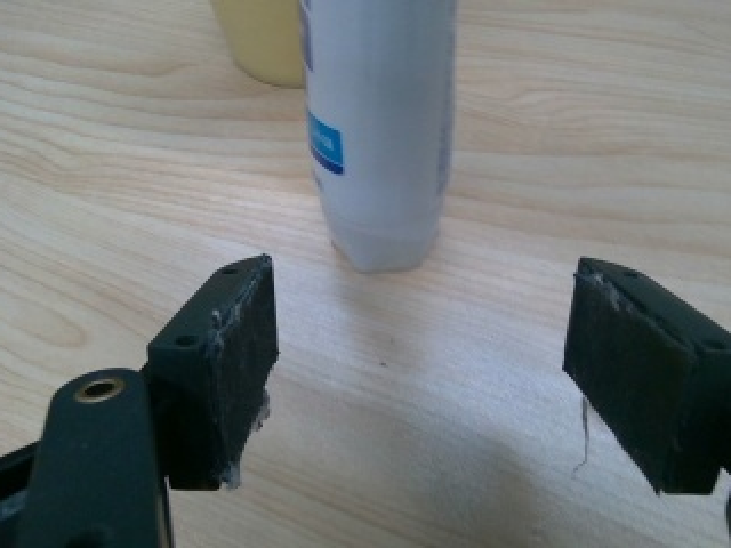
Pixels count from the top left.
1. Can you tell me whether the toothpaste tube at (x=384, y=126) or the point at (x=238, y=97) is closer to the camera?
The toothpaste tube at (x=384, y=126)
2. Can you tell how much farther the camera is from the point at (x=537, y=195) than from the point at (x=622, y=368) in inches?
Approximately 3.5 in
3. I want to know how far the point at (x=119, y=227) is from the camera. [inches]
Approximately 6.9 in
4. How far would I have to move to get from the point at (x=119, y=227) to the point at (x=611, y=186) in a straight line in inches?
Approximately 6.8 in
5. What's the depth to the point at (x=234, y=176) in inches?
Approximately 7.3 in
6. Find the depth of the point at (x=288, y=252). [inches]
Approximately 6.5 in
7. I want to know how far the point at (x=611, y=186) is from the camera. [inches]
Approximately 6.7 in
